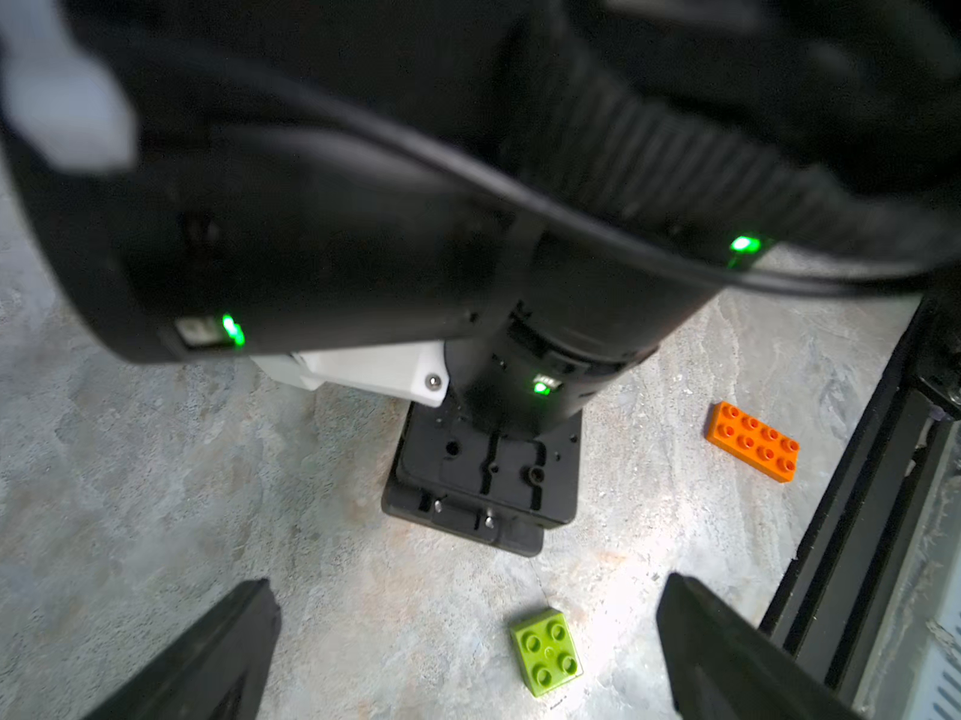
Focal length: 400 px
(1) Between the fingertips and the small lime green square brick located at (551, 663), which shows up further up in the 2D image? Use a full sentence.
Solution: The fingertips are further up in the 2D image.
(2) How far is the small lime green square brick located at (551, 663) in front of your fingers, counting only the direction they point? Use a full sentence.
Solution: In the pointing direction, the distance still to close between the jaws and the small lime green square brick located at (551, 663) is 7.7 centimetres.
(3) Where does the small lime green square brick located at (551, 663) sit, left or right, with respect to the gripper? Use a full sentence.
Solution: In the photo, the small lime green square brick located at (551, 663) is found to the right of the gripper.
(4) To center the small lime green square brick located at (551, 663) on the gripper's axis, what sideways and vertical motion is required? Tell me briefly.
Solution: You'd move 5.1 centimetres right and 16.7 centimetres down.
